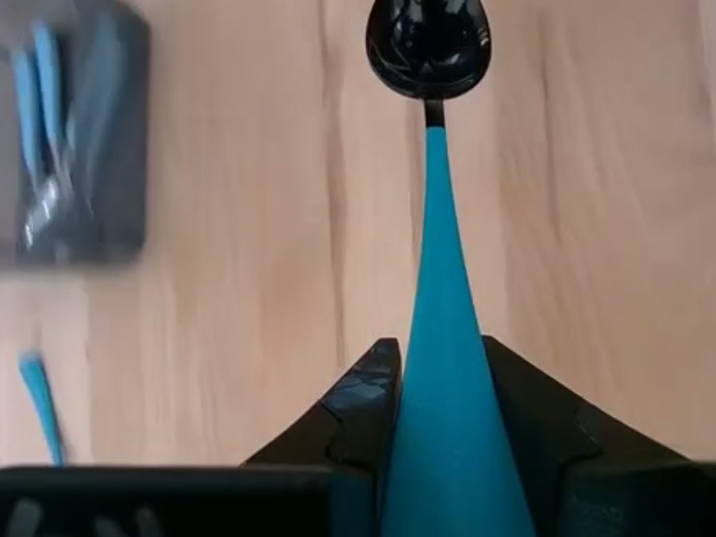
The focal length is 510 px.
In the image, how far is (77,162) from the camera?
0.35 meters

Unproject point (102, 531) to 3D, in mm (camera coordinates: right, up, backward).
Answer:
(-18, -19, -37)

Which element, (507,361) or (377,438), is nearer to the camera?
(377,438)

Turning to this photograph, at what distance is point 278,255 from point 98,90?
0.17 meters

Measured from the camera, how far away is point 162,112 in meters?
0.34

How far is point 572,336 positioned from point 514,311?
0.03m

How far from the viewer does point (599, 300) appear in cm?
23.5

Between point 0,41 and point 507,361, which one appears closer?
point 507,361

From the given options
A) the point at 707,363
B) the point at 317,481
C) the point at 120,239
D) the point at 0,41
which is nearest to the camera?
the point at 317,481

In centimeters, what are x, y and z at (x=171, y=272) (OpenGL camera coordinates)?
(-11.9, -0.3, -33.0)

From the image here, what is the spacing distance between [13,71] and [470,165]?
346mm

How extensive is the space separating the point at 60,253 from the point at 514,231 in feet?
0.97

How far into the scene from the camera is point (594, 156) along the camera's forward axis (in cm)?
24.1

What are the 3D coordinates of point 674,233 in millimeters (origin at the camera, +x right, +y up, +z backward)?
(144, 16, -226)

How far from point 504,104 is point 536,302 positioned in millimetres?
102

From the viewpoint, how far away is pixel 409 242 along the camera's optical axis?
0.893ft

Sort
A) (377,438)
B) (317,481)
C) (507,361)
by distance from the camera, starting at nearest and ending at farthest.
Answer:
(317,481) → (377,438) → (507,361)

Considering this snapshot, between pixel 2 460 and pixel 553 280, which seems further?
pixel 2 460

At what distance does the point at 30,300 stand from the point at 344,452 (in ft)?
1.30

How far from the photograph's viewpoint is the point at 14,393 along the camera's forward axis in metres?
0.38

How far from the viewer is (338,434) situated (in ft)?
0.21

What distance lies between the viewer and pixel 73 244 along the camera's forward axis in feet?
1.14

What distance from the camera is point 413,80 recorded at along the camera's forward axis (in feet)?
0.51
